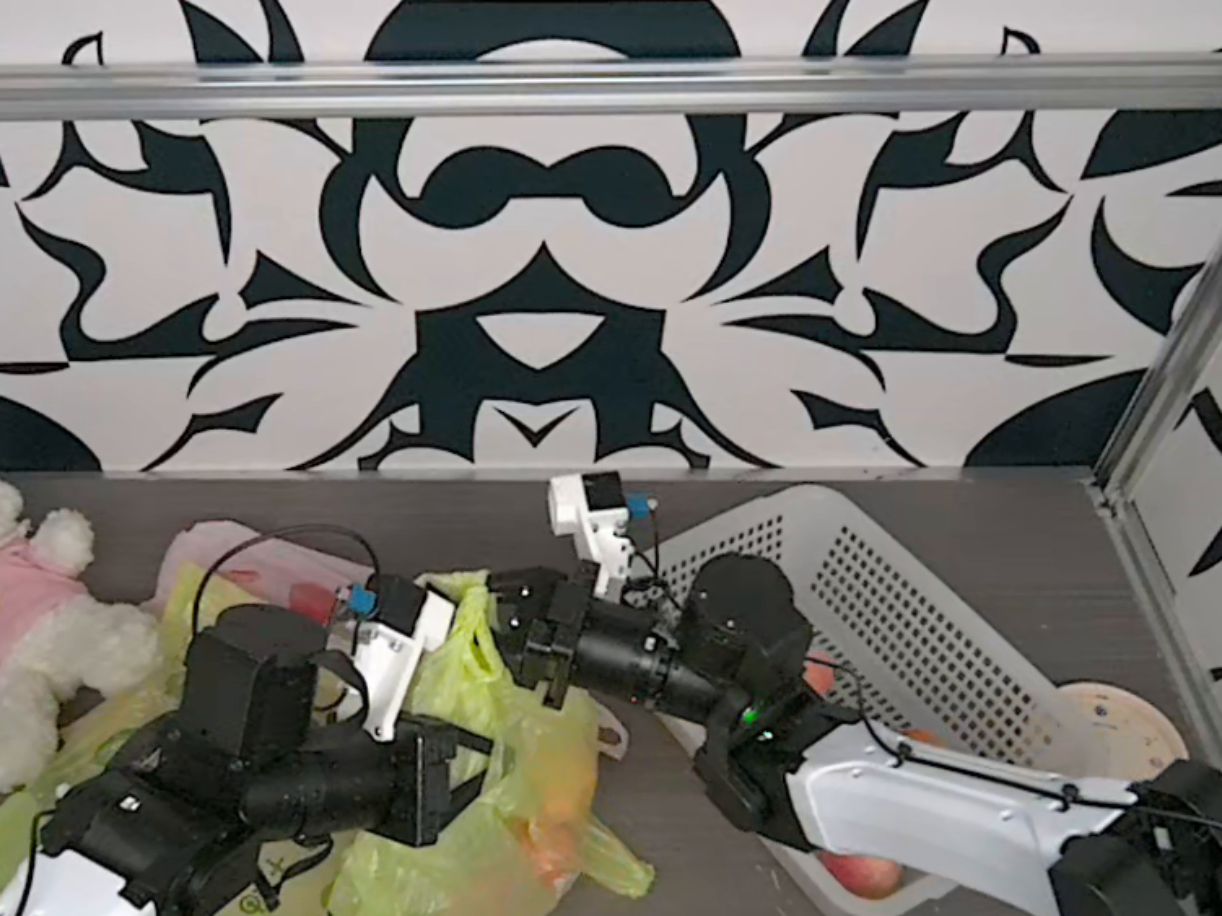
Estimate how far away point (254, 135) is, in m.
0.995
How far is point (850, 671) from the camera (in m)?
1.077
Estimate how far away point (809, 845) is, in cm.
68.5
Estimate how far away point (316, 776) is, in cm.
64.7
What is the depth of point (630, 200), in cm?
104.3
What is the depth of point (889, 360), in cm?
117.4
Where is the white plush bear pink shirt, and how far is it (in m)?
(10, 612), 1.004 m
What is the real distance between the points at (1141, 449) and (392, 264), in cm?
75.7
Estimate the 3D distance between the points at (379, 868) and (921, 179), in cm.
73.5
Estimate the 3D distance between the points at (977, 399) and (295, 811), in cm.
86.3
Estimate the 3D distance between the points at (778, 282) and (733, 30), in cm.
23.8
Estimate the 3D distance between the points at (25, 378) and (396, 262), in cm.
38.1
